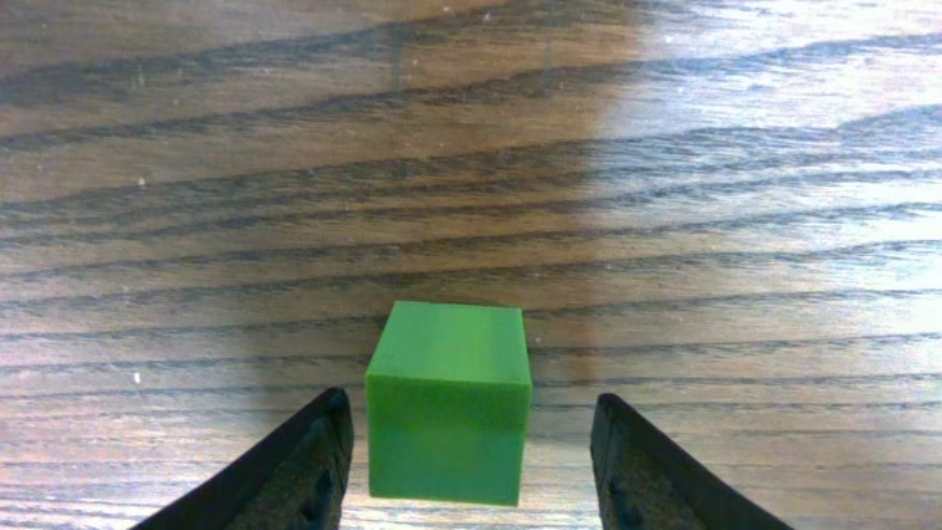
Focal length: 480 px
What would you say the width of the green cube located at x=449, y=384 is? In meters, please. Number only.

0.026

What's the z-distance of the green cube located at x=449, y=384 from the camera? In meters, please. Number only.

0.076

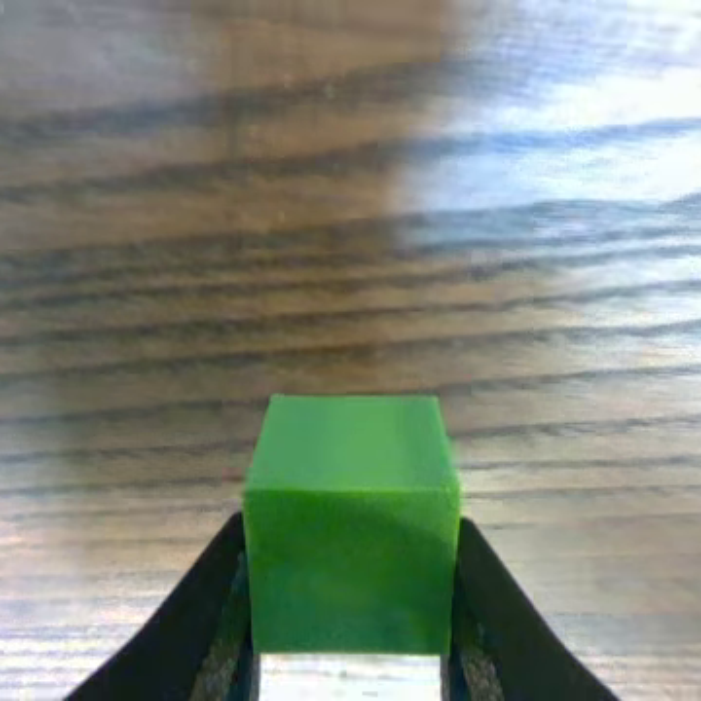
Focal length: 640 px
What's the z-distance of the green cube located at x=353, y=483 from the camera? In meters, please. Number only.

0.074

